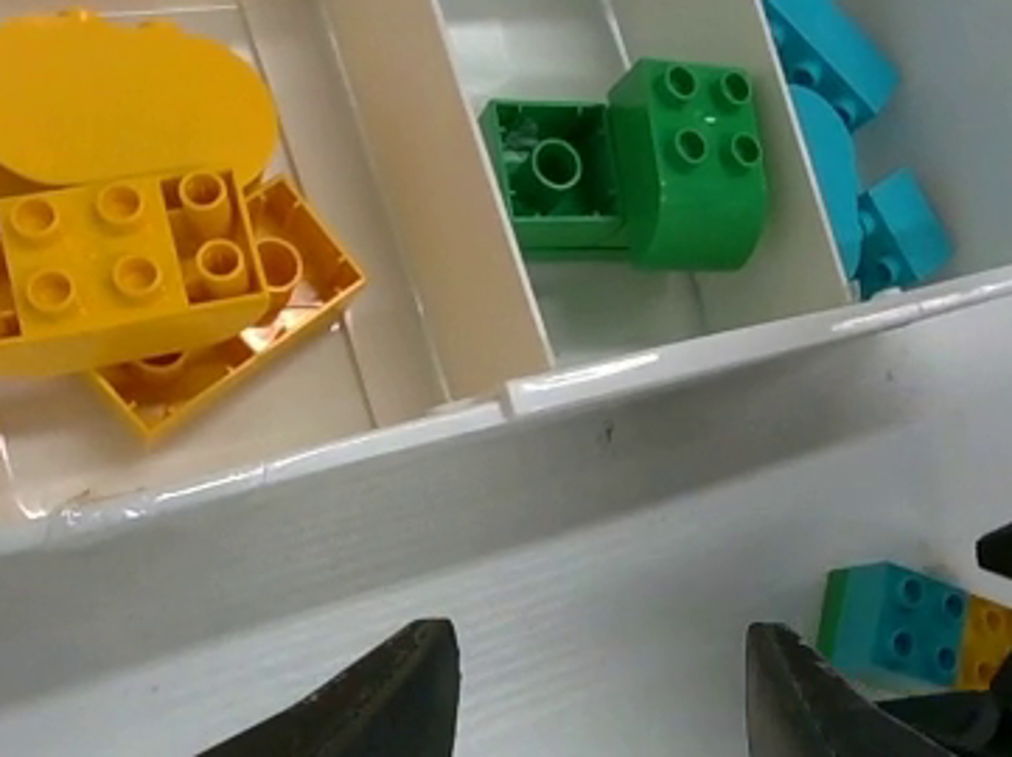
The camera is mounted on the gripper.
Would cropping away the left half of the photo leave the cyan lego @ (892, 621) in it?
Yes
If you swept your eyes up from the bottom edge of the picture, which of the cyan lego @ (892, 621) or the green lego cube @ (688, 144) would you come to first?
The cyan lego
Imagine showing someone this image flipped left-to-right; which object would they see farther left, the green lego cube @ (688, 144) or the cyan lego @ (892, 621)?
The cyan lego
